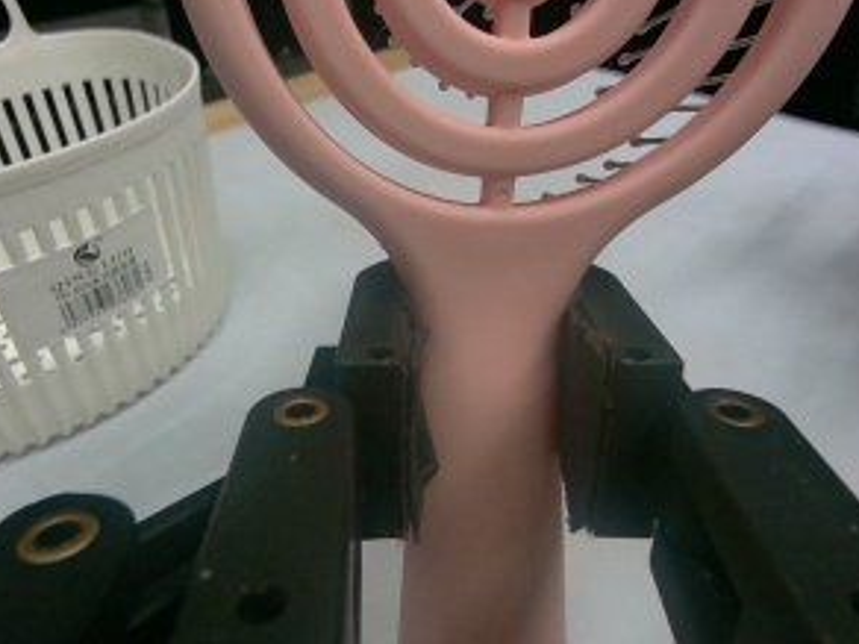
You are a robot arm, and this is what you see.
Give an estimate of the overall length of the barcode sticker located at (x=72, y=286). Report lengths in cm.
4.9
